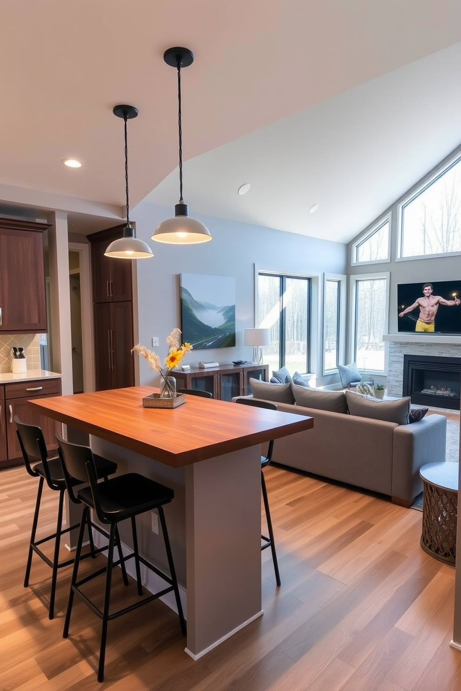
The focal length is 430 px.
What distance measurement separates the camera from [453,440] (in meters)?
5.07

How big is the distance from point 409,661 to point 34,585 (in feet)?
6.41

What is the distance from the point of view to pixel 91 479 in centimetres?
174

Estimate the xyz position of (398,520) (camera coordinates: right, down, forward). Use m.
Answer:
(1.22, 1.28, 3.12)

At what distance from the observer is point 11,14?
6.72 feet

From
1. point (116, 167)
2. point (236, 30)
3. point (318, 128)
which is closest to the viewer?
point (236, 30)

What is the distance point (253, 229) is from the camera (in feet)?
21.5

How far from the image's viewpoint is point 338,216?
7.39 meters

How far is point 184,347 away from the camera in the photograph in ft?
8.16

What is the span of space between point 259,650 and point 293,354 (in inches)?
234

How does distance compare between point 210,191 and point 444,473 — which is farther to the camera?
point 210,191

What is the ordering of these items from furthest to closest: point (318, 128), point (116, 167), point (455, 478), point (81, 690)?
point (318, 128) → point (116, 167) → point (455, 478) → point (81, 690)

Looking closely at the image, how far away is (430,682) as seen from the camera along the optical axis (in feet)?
5.68

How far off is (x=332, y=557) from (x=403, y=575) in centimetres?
41

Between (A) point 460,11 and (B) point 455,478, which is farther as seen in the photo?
(B) point 455,478

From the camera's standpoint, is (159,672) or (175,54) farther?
(175,54)

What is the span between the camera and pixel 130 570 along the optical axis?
8.29 ft

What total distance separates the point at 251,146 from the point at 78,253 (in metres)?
2.82

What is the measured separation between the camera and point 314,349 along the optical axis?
7.87 meters

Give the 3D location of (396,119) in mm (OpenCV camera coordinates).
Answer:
(2156, -2942, 5570)

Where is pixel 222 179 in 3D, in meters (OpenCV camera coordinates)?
(-0.10, -2.08, 5.36)

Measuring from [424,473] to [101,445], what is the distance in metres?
2.11

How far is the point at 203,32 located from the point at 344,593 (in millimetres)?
3011
